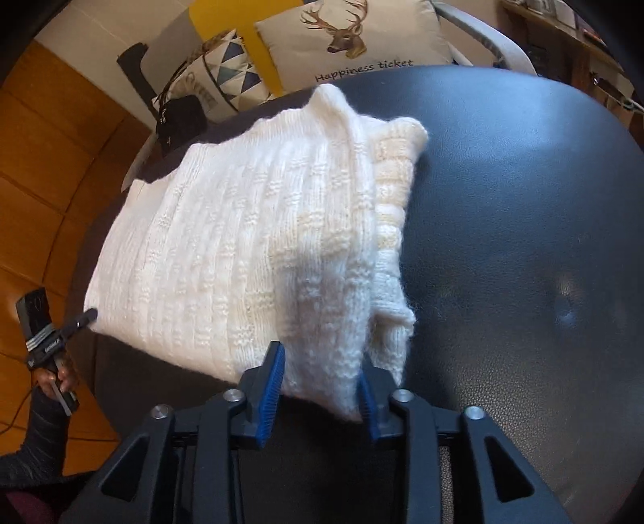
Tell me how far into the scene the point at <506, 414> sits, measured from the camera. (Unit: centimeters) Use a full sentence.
From where the picture was taken, the point at <506, 414> is about 10.0 centimeters away.

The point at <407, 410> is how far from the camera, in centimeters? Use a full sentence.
Relative to the camera, the point at <407, 410> sits at a depth of 7.0 centimeters.

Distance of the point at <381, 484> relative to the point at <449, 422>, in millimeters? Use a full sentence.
Measured point to point, the point at <449, 422> and the point at <381, 484> are 95 millimeters apart.

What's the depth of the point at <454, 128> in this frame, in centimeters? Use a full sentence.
The range from the camera to the point at <454, 128> is 17.8 centimeters.

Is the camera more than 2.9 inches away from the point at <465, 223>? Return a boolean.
true

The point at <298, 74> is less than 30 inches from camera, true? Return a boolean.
true

